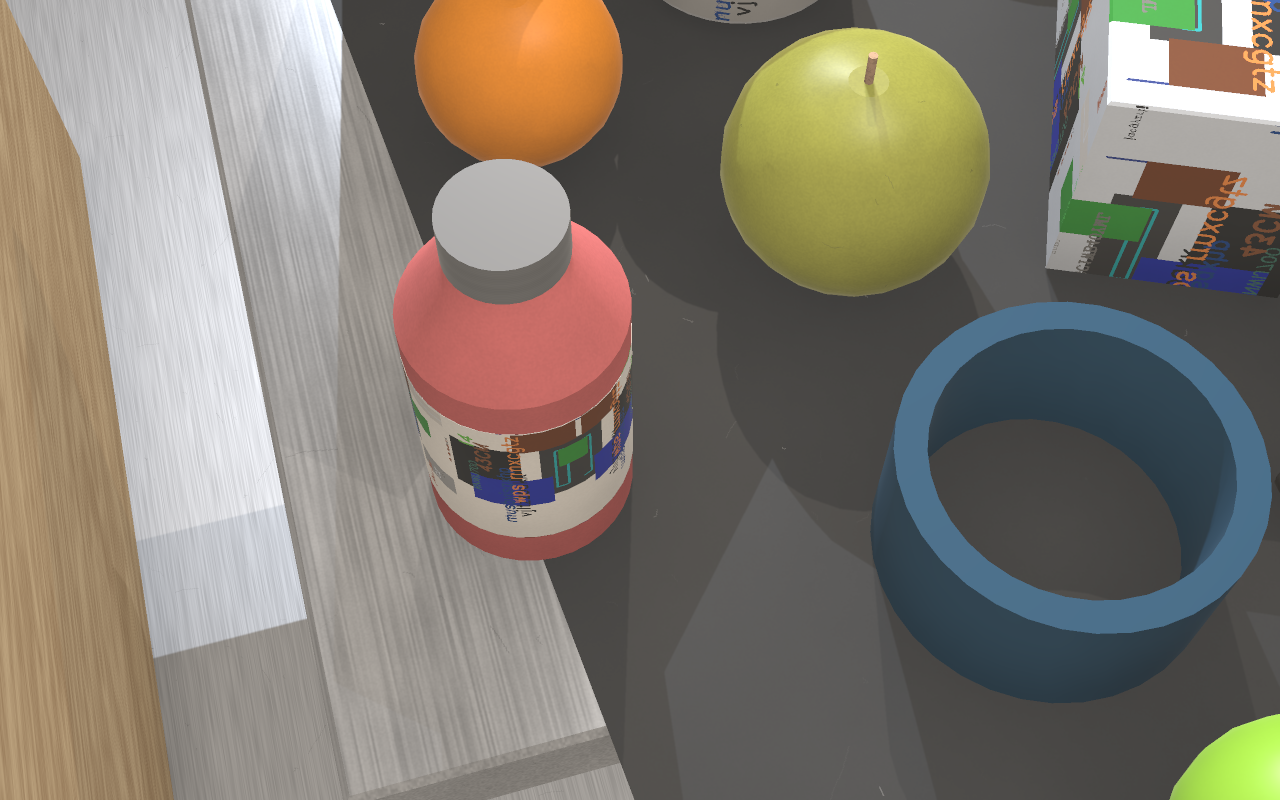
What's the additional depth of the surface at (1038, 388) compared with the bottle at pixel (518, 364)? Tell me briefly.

Roughly 8.4 centimetres farther from the camera.

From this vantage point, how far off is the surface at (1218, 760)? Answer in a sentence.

The camera is 37.3 centimetres from the surface at (1218, 760).

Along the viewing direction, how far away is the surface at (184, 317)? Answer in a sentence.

The surface at (184, 317) sits about 138.0 centimetres away.

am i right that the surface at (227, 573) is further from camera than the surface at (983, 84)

yes

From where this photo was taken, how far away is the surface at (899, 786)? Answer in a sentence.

I'd say 41.6 centimetres.

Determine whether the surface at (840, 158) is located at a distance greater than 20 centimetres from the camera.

yes

